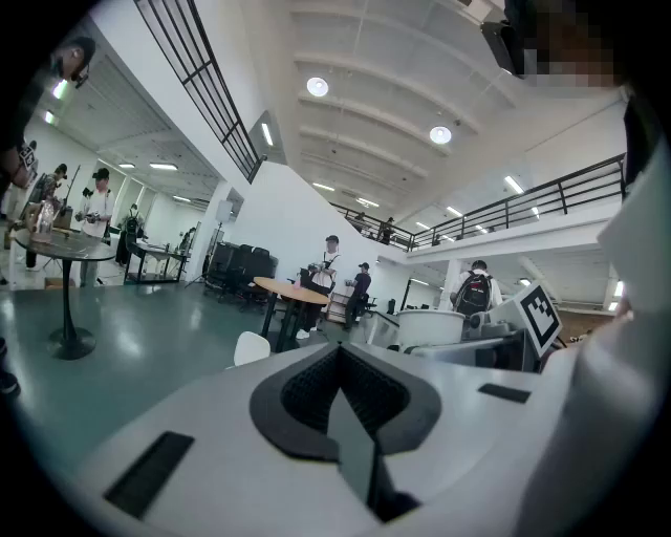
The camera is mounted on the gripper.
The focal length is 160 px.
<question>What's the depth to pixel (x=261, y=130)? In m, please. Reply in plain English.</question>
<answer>From the lens, pixel (x=261, y=130) is about 4.453 meters away.</answer>
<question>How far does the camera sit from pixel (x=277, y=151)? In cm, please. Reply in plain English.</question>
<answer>From the viewpoint of this photo, pixel (x=277, y=151) is 549.3 centimeters away.</answer>
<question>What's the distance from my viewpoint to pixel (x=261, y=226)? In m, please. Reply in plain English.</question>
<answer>Pixel (x=261, y=226) appears at a camera distance of 3.646 meters.</answer>
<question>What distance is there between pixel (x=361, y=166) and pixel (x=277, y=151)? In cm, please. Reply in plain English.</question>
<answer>The actual distance between pixel (x=361, y=166) and pixel (x=277, y=151) is close to 358.3 centimeters.</answer>
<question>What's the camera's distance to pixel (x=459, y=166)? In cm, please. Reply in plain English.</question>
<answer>From the lens, pixel (x=459, y=166) is about 383.0 centimeters away.</answer>
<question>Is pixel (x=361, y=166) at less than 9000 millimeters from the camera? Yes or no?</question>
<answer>yes</answer>
